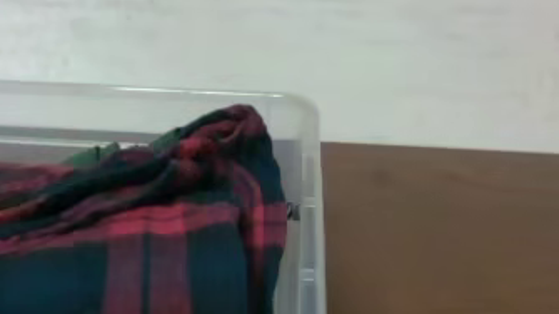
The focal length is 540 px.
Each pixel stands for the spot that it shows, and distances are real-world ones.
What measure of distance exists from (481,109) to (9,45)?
0.517 metres

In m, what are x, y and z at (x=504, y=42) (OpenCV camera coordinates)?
(0.234, -0.117, 0.573)

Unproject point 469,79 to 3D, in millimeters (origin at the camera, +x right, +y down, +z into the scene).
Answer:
(204, -82, 589)

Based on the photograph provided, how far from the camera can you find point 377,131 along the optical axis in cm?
61.6

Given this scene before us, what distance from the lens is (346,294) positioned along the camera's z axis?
381 mm

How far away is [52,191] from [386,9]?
0.428m

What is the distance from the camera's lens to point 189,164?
24.7 cm

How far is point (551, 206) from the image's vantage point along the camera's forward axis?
508 mm

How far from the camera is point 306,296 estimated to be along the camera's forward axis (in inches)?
7.12

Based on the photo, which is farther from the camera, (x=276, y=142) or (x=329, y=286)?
(x=329, y=286)

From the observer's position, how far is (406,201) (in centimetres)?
50.8

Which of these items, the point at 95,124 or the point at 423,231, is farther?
the point at 423,231

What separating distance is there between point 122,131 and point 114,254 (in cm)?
18.3

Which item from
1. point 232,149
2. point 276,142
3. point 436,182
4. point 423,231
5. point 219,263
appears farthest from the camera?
point 436,182

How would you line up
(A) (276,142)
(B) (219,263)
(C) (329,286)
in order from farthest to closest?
1. (C) (329,286)
2. (A) (276,142)
3. (B) (219,263)

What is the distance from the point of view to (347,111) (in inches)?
23.97

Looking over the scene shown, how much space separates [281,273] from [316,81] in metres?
0.398

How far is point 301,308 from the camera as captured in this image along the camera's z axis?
175 millimetres

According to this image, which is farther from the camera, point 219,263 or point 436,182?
point 436,182

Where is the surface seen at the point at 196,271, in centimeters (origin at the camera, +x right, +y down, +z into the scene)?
(-2.8, 3.8, 17.7)

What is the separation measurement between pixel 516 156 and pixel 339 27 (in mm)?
246

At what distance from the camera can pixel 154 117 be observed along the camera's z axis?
35.2cm

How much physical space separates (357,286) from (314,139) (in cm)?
15.2
